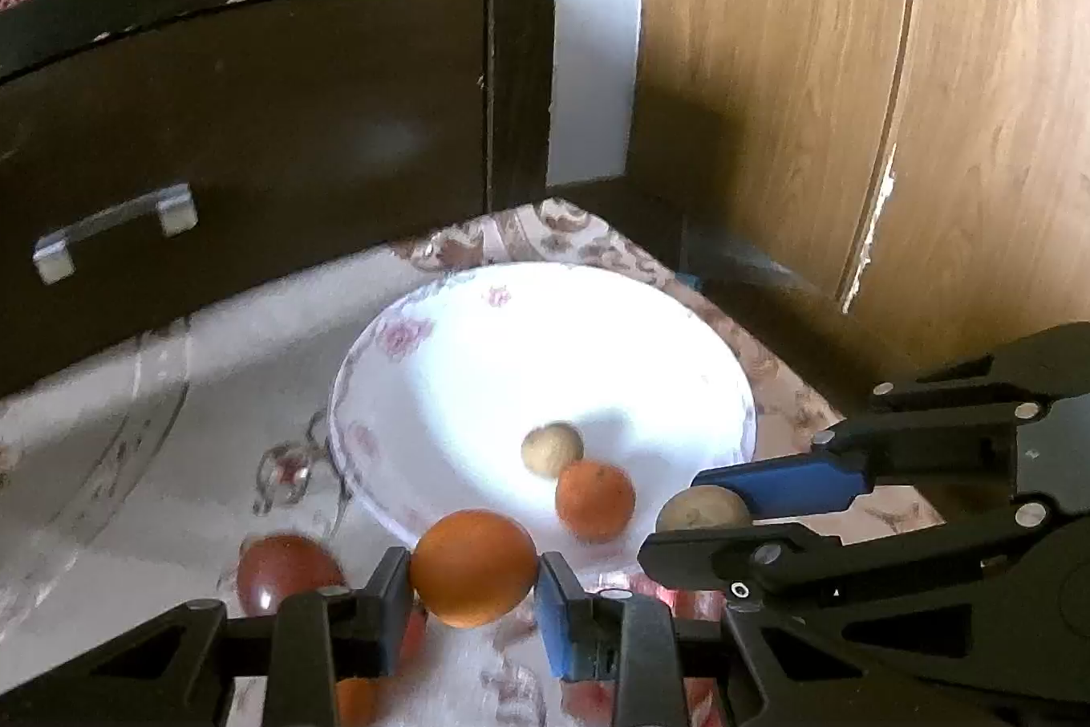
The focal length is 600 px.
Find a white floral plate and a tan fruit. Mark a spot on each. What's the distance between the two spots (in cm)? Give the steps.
White floral plate: at (670, 326), depth ~ 26.9 cm
Tan fruit: at (552, 448), depth ~ 22.1 cm
Offset in the image plane ~ 8.4 cm
Depth offset = 26.9 - 22.1 = 4.8 cm
Distance = sqrt(offset in the image plane**2 + depth offset**2) = sqrt(8.4**2 + 4.8**2) = 9.7 cm
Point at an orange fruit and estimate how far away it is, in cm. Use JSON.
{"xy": [474, 566], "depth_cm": 13.5}
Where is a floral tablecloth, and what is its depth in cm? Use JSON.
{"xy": [69, 478], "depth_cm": 24.5}
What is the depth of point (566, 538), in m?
0.21
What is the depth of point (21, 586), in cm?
20.3
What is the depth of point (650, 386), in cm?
26.5
